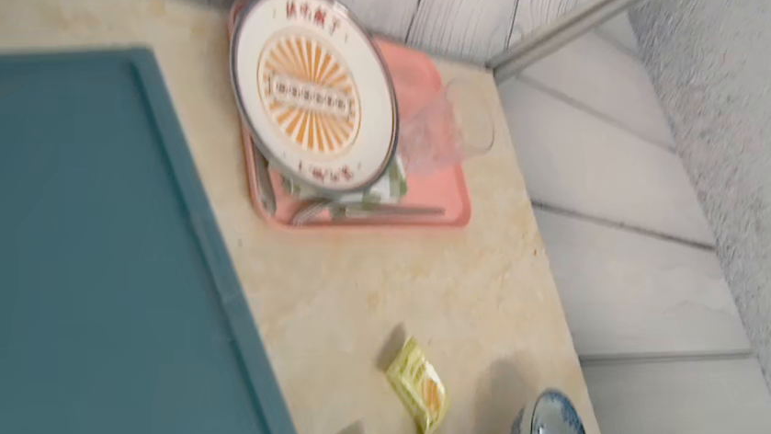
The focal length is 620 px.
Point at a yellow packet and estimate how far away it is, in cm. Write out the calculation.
Position in the image: (420, 388)
Edges: (400, 351), (438, 425)
Size in pixels = √((438 − 400)² + (425 − 351)²) = 83 px
True size ≈ 7.7 cm
Depth = focal length × true size ÷ size in pixels = 620 × 7.7 ÷ 83 = 57.5 cm
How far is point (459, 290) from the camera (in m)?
0.71
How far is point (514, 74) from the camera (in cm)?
94.4
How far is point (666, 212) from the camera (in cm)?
82.3
